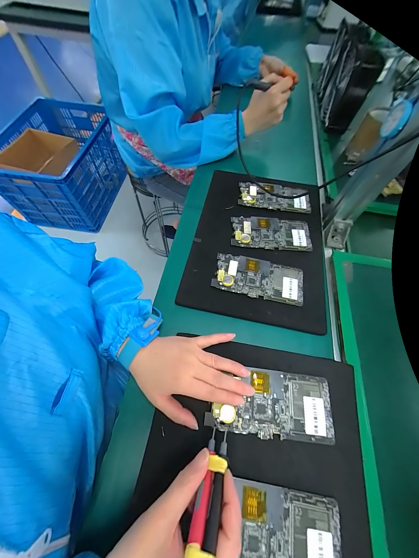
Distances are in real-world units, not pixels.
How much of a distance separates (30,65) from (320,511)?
214.6cm

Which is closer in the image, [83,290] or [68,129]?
[83,290]

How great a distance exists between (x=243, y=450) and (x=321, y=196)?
0.49 m

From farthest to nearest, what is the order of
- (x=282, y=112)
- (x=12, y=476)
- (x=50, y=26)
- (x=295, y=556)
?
(x=50, y=26)
(x=282, y=112)
(x=295, y=556)
(x=12, y=476)

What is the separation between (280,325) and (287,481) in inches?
7.34

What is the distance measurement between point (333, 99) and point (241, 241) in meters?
0.47

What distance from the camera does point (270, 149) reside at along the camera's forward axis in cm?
56.9

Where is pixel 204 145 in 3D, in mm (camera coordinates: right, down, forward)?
(-11, -320, 496)

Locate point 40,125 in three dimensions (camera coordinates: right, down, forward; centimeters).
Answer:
(-102.7, -93.8, 126.6)

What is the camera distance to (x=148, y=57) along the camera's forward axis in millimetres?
429

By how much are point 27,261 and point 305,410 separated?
1.175 feet

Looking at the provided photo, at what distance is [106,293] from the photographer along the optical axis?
1.045ft

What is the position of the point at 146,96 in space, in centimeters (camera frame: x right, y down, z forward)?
(-13.7, -39.8, 45.1)

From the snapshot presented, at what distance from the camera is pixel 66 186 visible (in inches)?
39.16

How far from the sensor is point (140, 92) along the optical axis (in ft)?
1.48

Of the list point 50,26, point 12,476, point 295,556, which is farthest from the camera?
point 50,26

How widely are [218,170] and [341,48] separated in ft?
1.44

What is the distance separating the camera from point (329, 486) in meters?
0.23

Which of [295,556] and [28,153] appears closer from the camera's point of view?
[295,556]

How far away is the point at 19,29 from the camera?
1.10 meters

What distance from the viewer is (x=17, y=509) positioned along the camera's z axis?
0.515 feet

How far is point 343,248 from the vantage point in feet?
1.35

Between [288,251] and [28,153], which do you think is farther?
[28,153]
